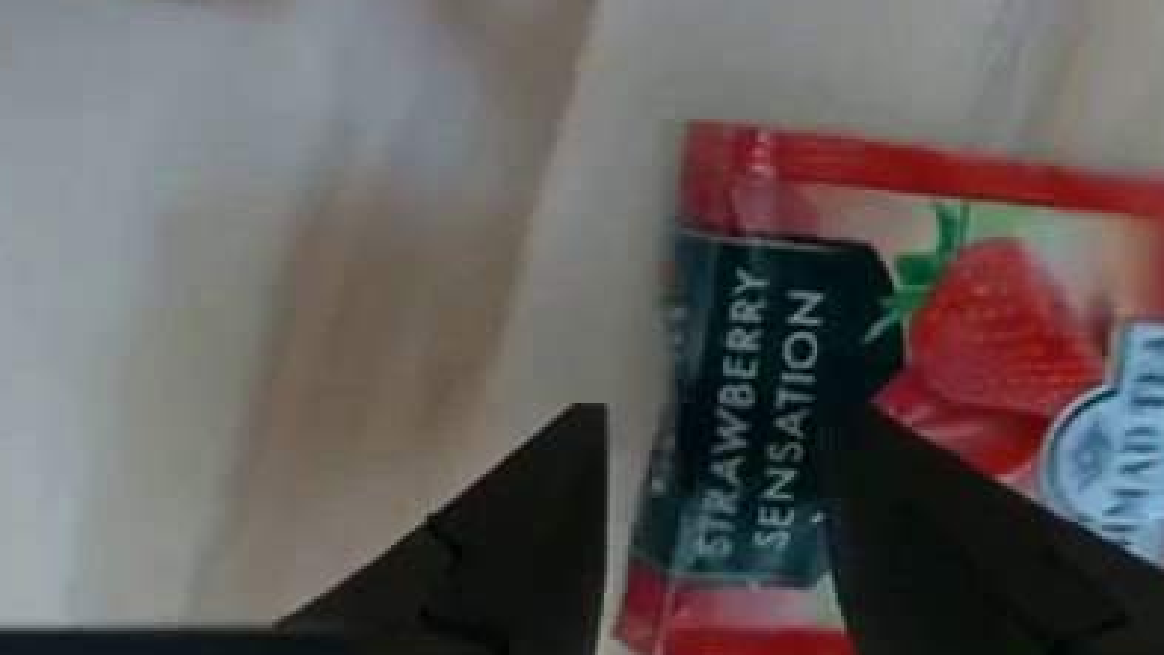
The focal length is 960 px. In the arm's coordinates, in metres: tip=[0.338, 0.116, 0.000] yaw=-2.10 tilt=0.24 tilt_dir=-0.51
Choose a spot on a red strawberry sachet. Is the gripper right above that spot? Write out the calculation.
Red strawberry sachet: pixel (970, 407)
Spot straight below the gripper: (722, 448)
Gap right in the image ≈ 0.028 m
Gap up in the image ≈ 0.005 m
Image right, in the arm's axes = (cos(yaw), sin(yaw)) = (cos(-2.10), sin(-2.10)) = (-0.505, -0.863)
Image up, in the arm's axes = (-sin(yaw), cos(yaw)) = (0.863, -0.505)
Move = gap right × image right + gap up × image up = 0.028 × (-0.505, -0.863) + 0.005 × (0.863, -0.505) = (-0.010, -0.027) m
Target = tip + move = (0.338, 0.116) + (-0.010, -0.027) = (0.328, 0.089) m
Length of the move = √((-0.010)² + (-0.027)²) = 0.029 m
Lined up (within 0.02 m)? 0.029 ≥ 0.02, so no
